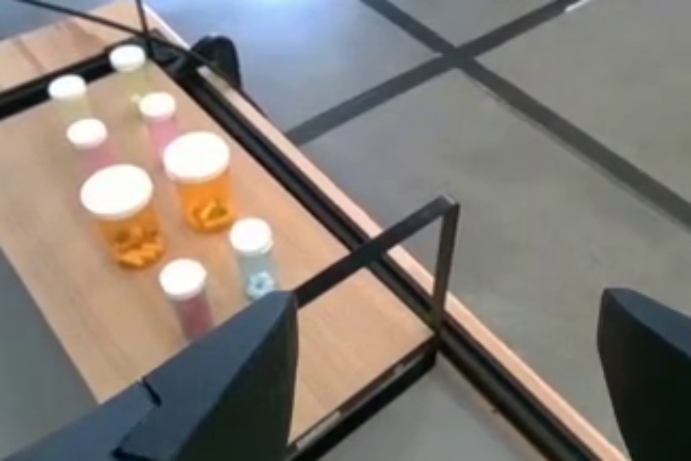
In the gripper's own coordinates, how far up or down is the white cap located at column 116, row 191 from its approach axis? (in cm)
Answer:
down: 9.2 cm
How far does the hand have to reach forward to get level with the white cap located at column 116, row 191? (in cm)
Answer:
33.7 cm
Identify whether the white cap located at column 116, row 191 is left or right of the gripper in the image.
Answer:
left
